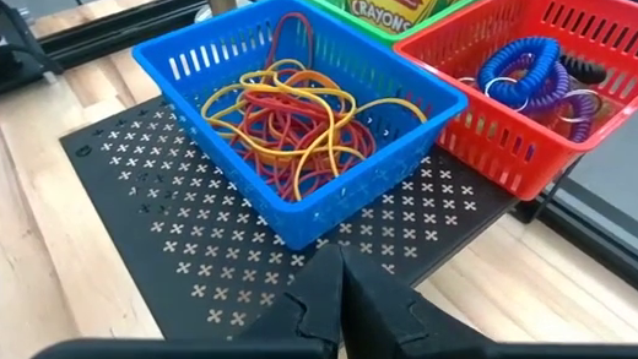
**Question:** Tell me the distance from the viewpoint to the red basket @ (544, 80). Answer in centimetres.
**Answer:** 23 cm

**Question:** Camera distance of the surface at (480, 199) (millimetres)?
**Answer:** 225 mm

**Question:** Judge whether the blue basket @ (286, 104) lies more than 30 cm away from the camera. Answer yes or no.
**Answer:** no

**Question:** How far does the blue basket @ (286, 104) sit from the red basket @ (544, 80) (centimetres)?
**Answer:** 15 cm

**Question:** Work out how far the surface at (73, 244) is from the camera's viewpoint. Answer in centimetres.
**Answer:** 36 cm

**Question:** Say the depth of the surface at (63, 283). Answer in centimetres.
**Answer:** 34 cm

